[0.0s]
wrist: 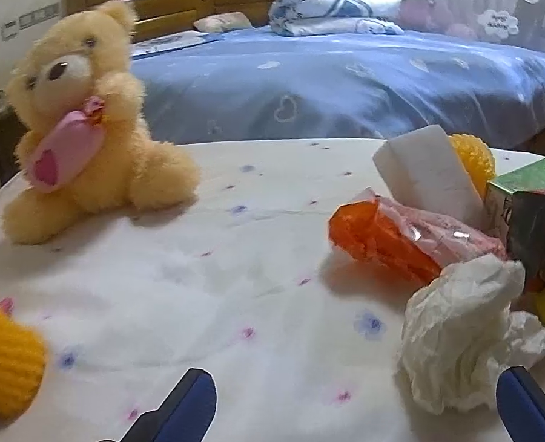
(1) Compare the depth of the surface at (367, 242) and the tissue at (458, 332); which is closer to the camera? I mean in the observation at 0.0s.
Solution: Pretty sure it's the tissue at (458, 332).
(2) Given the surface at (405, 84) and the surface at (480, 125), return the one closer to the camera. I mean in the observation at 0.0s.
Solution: The surface at (405, 84) is the nearer one.
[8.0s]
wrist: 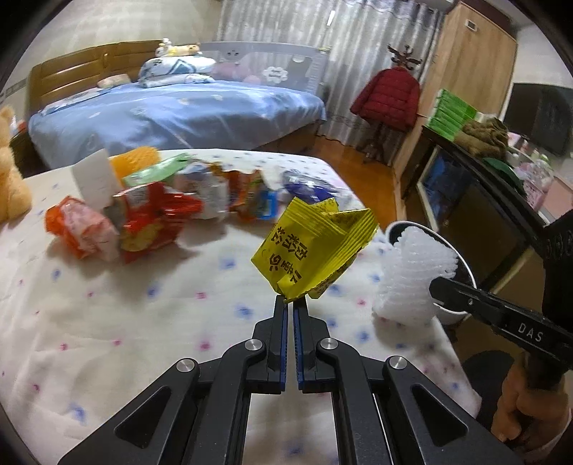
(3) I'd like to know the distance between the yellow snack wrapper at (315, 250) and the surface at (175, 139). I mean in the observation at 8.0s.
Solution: Around 53.2 centimeters.
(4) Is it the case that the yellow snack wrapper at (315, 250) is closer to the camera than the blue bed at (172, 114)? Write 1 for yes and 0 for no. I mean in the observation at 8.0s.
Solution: 1
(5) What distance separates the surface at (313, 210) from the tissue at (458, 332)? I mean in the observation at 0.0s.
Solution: I'd say 17.8 centimeters.
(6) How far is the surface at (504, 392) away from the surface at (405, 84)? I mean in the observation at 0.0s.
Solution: Around 54.4 centimeters.
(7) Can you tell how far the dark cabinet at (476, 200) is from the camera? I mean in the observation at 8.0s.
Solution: Depth: 45.3 centimeters.
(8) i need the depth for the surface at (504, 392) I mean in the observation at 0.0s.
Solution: The camera is 8.6 centimeters from the surface at (504, 392).
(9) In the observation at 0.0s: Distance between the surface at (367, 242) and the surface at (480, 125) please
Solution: About 61.4 centimeters, straight-line.
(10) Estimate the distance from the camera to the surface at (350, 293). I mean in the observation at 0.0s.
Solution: 20.8 centimeters from the camera.
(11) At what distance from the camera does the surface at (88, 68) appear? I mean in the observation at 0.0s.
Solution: It's 27.8 centimeters away.
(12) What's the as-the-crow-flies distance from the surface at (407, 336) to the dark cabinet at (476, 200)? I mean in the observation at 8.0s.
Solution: That's roughly 54.9 centimeters.
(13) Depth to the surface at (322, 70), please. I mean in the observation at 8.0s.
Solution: I'd estimate 142.5 centimeters.
